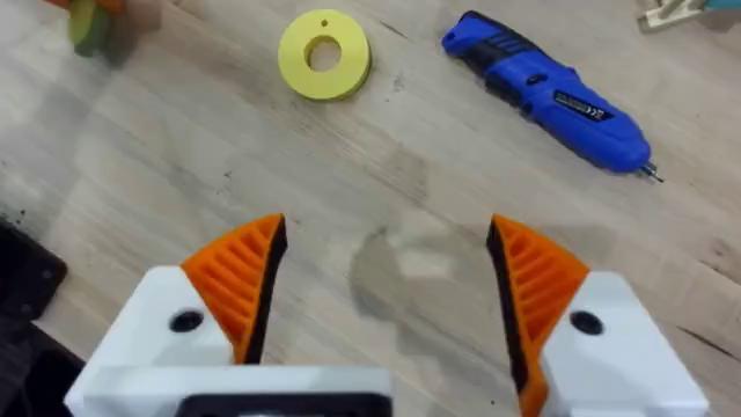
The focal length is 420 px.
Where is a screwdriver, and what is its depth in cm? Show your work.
Pixel: (544, 89)
Opposite edges: (455, 25), (656, 171)
Apparent span = sqrt((656 - 455)^2 + (171 - 25)^2) = 248 px
Physical span ≈ 22.3 cm
Distance = focal length * physical span / apparent span = 420 * 22.3 / 248 = 37.8 cm
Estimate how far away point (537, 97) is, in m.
0.362
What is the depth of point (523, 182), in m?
0.399
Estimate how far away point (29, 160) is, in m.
0.451
